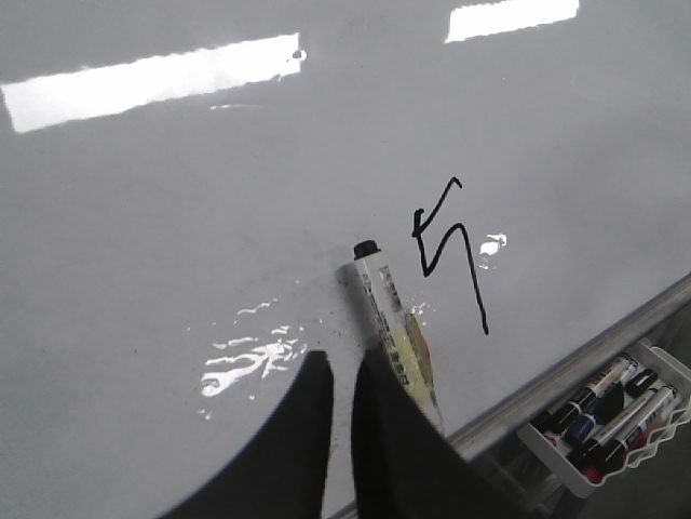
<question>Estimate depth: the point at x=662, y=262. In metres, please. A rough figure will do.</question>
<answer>Looks like 0.45 m.</answer>
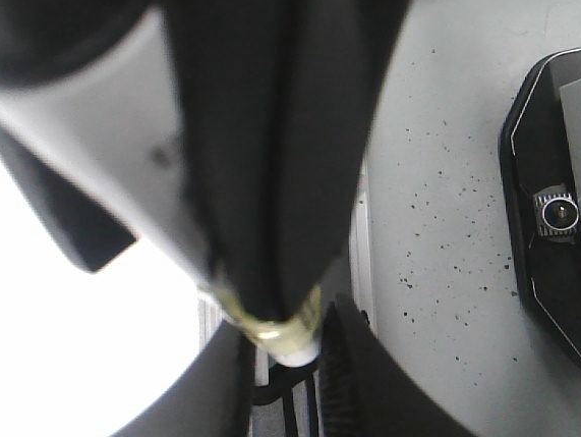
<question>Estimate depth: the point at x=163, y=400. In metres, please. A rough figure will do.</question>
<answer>Looks like 0.07 m.</answer>
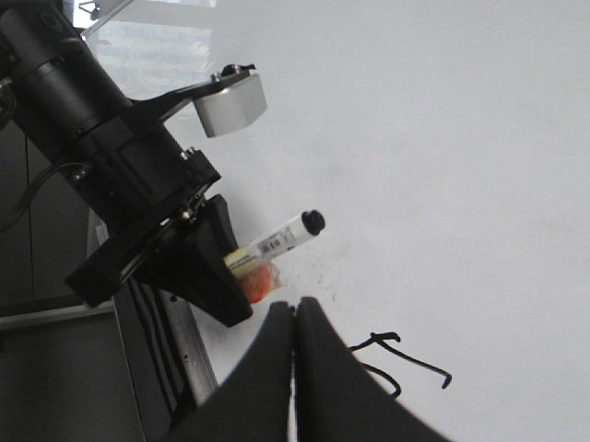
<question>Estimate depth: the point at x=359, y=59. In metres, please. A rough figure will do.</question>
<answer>Looks like 0.44 m.</answer>
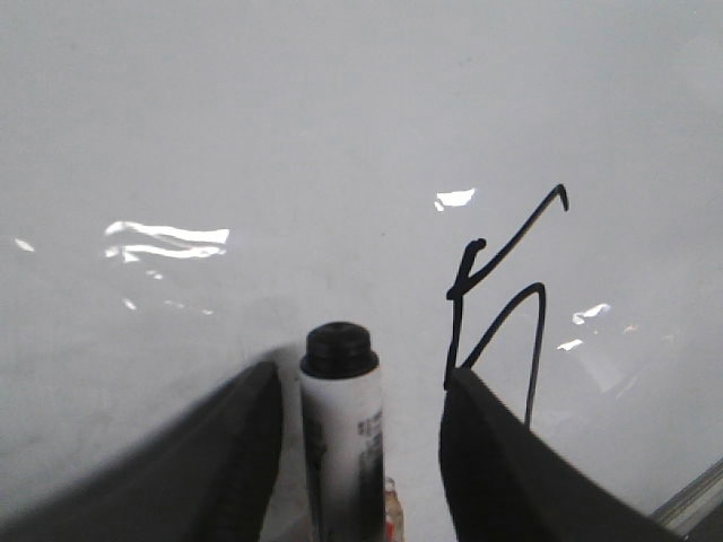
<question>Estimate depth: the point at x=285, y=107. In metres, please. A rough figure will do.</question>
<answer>Looks like 0.12 m.</answer>
